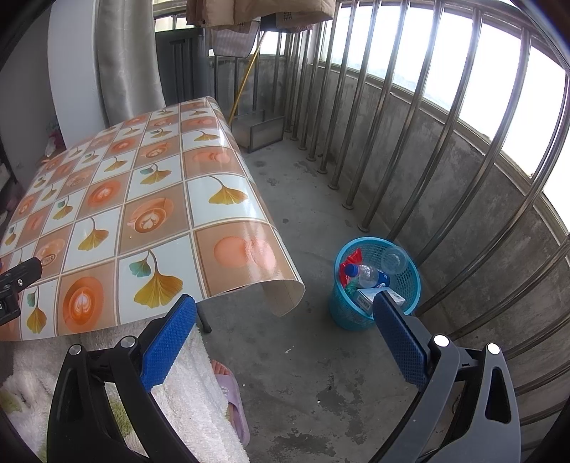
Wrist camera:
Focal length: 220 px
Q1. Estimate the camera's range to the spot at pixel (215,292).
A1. 0.18 m.

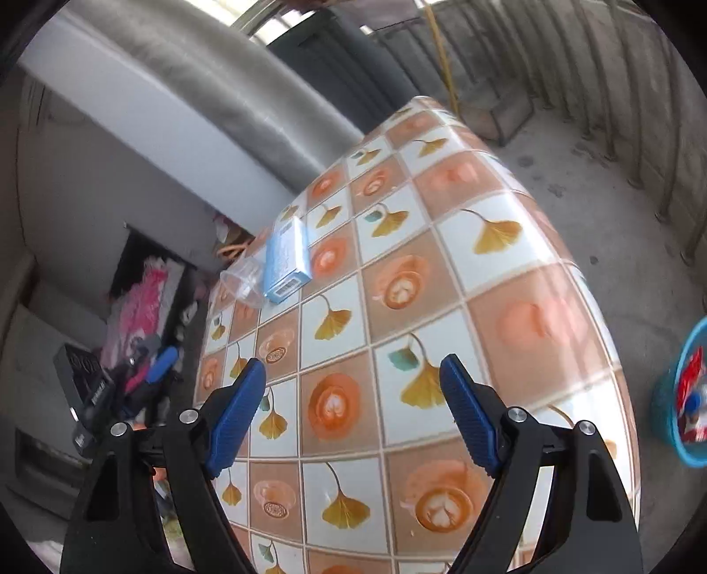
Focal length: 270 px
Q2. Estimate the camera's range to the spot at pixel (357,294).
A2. 0.30 m.

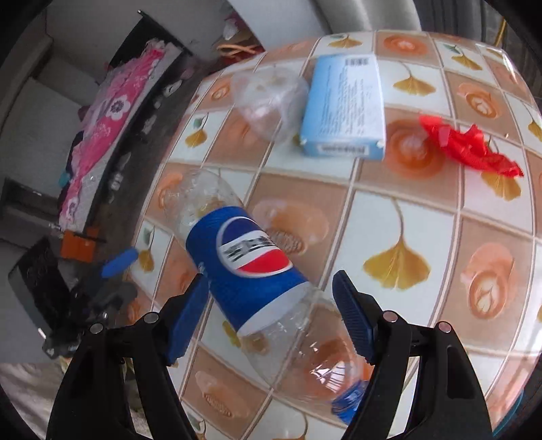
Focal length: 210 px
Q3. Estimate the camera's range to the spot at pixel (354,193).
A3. 0.16 m.

